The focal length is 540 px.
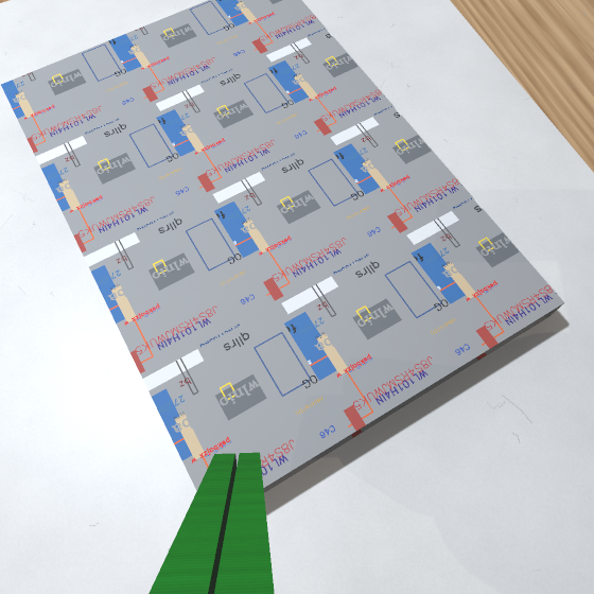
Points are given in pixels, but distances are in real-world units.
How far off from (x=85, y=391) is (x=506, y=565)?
0.160 meters

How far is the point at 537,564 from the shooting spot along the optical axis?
177 mm

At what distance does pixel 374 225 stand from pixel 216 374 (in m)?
0.085

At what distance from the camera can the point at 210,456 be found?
0.585 ft

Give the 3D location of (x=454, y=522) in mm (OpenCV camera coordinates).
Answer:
(53, 76, 182)

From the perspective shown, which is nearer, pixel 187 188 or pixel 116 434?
pixel 116 434

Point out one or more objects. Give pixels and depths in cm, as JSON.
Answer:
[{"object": "book", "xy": [268, 231], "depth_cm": 21.3}]

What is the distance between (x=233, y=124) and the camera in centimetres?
23.5

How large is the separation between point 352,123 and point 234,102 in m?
0.054

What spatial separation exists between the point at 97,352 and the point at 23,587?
81mm

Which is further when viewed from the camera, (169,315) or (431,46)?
(431,46)

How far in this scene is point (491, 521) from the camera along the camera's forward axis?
18.2 centimetres

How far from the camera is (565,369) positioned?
20.3cm

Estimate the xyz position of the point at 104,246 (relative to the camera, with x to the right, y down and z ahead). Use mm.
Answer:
(-76, -20, 211)

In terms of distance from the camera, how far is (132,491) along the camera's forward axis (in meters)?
0.188

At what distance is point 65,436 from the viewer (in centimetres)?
19.6

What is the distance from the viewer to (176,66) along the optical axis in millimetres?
250
